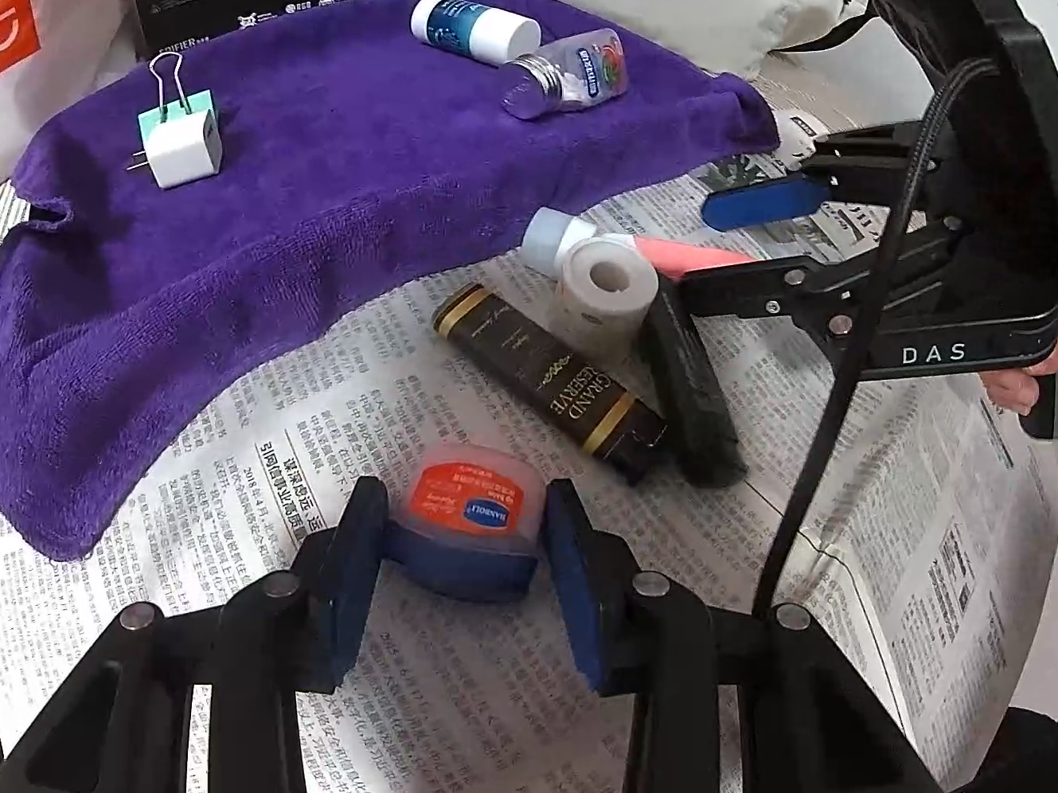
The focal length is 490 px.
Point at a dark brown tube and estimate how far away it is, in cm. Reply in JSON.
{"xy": [552, 381], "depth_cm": 13.6}
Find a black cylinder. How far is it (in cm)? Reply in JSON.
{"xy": [699, 405], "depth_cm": 13.0}
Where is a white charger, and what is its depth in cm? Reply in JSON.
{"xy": [184, 154], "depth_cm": 16.7}
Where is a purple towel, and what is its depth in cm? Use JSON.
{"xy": [327, 230], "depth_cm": 12.8}
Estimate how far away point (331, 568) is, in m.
0.081
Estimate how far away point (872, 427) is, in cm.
13.6
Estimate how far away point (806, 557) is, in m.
0.112
